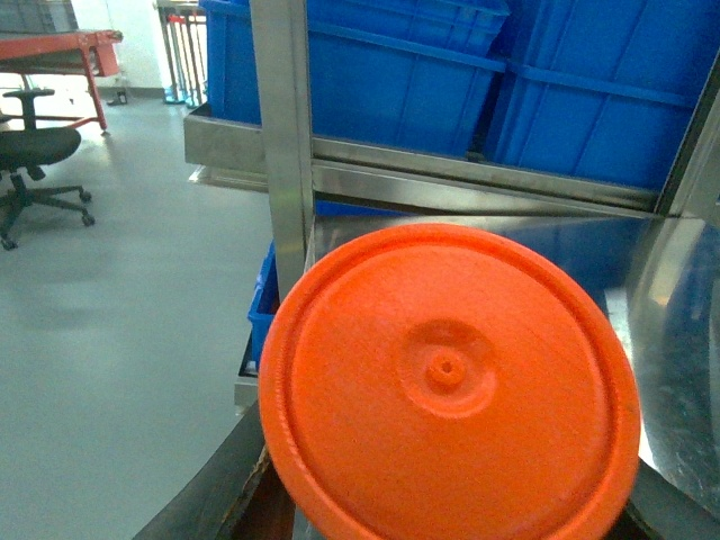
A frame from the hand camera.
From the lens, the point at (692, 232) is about 68.2 centimetres away.
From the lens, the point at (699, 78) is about 67.1 centimetres away.
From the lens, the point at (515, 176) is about 71.8 centimetres away.
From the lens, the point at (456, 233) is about 6.8 centimetres away.
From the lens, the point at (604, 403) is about 6.4 centimetres away.
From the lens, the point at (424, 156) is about 70.1 centimetres away.
